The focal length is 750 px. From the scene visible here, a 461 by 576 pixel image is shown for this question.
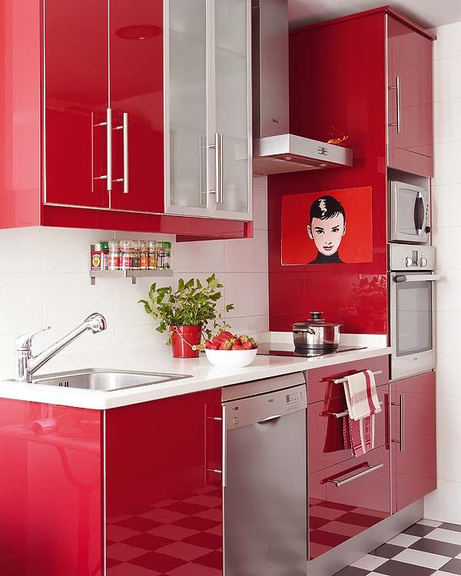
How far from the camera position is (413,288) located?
12.3 ft

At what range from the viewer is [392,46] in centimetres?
362

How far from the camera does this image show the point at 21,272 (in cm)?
269

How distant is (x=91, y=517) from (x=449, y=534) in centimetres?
227

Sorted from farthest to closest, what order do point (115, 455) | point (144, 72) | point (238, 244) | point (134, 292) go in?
point (238, 244) > point (134, 292) > point (144, 72) > point (115, 455)

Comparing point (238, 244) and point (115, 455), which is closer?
point (115, 455)

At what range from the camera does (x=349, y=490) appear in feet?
10.7

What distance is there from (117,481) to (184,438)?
30 centimetres

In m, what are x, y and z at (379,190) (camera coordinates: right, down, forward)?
(0.71, -0.46, 3.58)

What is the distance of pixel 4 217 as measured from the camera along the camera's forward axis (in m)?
2.41

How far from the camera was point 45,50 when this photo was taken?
7.56 ft

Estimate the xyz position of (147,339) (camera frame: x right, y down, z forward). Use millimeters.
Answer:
(-357, 221, 3240)

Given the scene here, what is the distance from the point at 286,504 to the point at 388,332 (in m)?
1.08

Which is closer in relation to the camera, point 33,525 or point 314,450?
point 33,525

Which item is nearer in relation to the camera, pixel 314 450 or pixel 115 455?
pixel 115 455

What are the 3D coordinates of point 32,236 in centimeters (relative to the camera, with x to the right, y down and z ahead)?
(-72, -19, 273)

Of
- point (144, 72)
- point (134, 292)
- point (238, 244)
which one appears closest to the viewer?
point (144, 72)

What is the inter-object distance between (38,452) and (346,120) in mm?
2260

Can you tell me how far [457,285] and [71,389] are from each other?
7.72 ft

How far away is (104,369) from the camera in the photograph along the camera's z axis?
2.74 m

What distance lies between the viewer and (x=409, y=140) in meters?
3.76

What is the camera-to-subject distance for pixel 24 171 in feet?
7.65

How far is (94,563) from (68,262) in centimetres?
118
